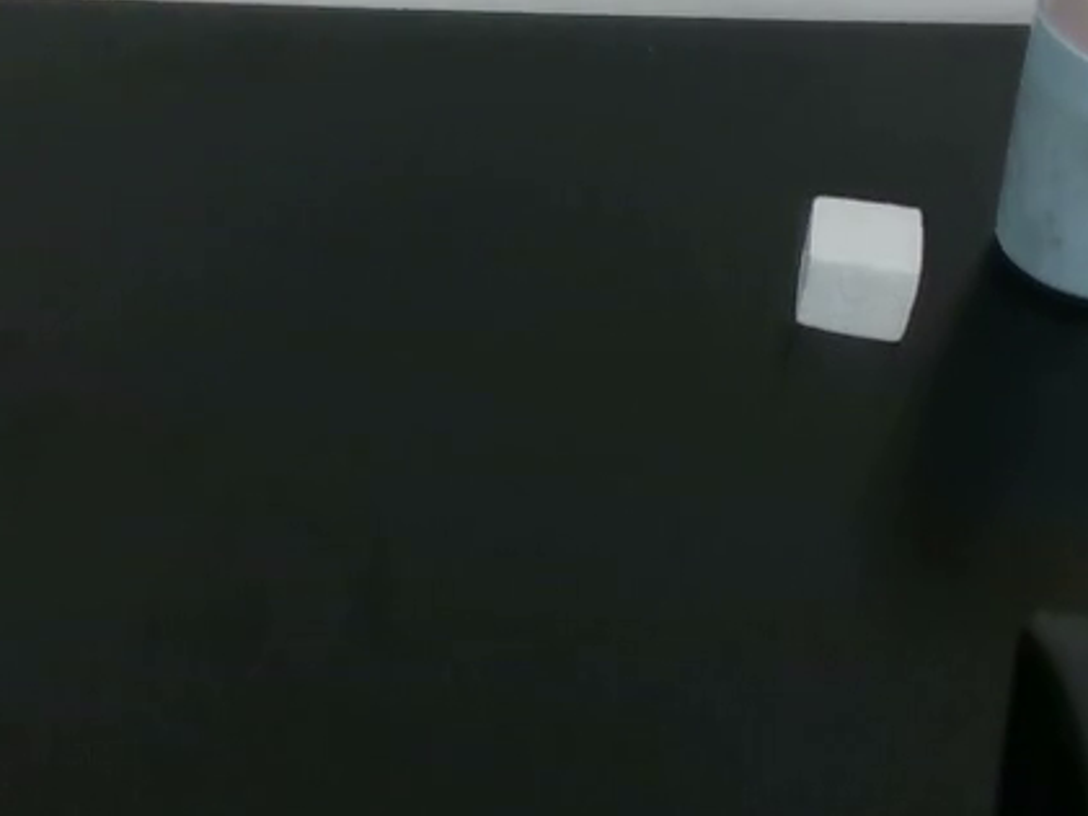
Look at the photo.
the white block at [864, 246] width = 4 cm
